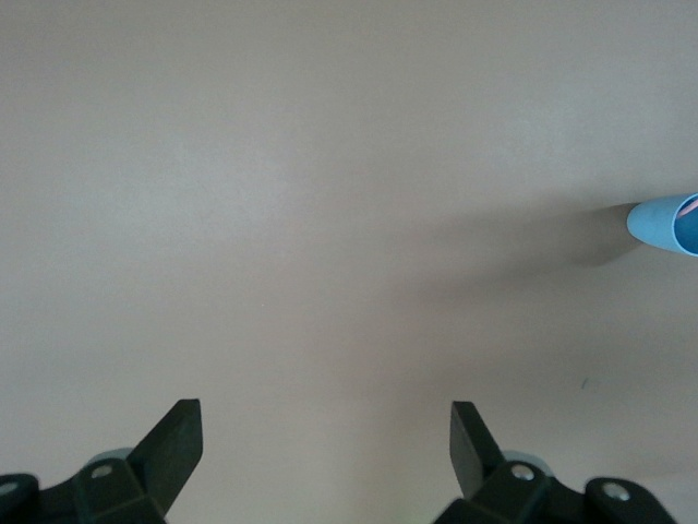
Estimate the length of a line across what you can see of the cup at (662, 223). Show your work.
Real size ≈ 6.6 cm
Edges: (662, 198), (662, 248)
Size in pixels = 248 - 198 = 50 px
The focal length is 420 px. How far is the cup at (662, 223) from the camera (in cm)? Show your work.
Depth = focal length * real size / size in pixels = 420 * 6.6 / 50 = 55.4 cm
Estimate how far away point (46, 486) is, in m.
0.661
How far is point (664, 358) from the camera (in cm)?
63.3
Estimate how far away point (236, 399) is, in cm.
64.1
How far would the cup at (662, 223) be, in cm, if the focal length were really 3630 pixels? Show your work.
Depth = focal length * real size / size in pixels = 3630 * 6.6 / 50 = 479.2 cm
